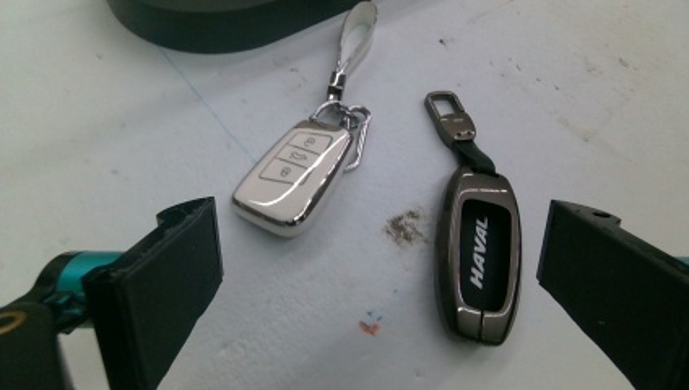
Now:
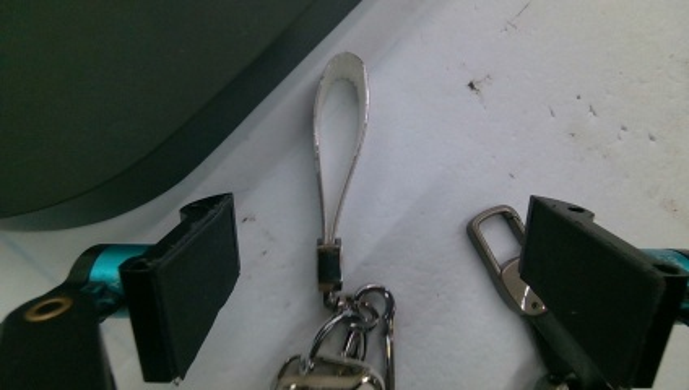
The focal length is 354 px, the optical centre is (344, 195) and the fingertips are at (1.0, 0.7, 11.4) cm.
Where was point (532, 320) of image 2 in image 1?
[457, 147]
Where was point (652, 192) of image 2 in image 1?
[553, 112]
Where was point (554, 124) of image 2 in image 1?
[492, 68]
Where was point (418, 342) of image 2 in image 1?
[382, 147]
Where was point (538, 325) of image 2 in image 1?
[462, 148]
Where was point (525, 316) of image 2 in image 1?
[453, 145]
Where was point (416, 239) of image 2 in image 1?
[391, 99]
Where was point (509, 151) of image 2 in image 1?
[459, 74]
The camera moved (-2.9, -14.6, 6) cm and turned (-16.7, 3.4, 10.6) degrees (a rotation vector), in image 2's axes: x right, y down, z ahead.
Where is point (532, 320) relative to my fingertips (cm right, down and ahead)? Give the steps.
In image 1: (457, 147)
Lens distortion: small
Corrected for the turn = (457, 147) rotated by (16.7, -3.4, -10.6) degrees = (422, 16)
Shift in y = 16 - 320 = -304 px
Pixels from centre = 16 - 195 = -179 px
Depth = (focal length · move down - pixels from centre · move ahead) / shift = (354 · (-14.6) - (-179) · 6) / (-304) = (-5168.4 - (-1074)) / (-304) = -4094.4 / (-304) = 13.5 cm
Right of the camera = (x - centre x) · depth / focal length = (532 - 344) · 13.5 / 354 = 7.2 cm
Down from the camera = (y - centre y) · depth / focal length = (320 - 195) · 13.5 / 354 = 4.8 cm
From the fingertips = (right, down, depth) - fingertips = (7.2, 4.8, 13.5) - (1.0, 0.7, 11.4) = (6.2, 4.1, 2.1) cm
Between the fingers? no
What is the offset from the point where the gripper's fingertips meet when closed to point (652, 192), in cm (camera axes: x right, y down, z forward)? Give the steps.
In image 1: (553, 112)
Lens distortion: small
Corrected for the turn = (553, 112) rotated by (16.7, -3.4, -10.6) degrees = (521, -44)
Shift in y = -44 - 192 = -236 px
Pixels from centre = -44 - 195 = -239 px
Depth = (focal length · move down - pixels from centre · move ahead) / shift = (354 · (-14.6) - (-239) · 6) / (-236) = (-5168.4 - (-1434)) / (-236) = -3734.4 / (-236) = 15.8 cm
Right of the camera ≈ 13.9 cm
Down from the camera ≈ -0.1 cm
From the fingertips = (right, down, depth) - fingertips = (13.9, -0.1, 15.8) - (1.0, 0.7, 11.4) = (12.9, -0.8, 4.4) cm
Between the fingers? no
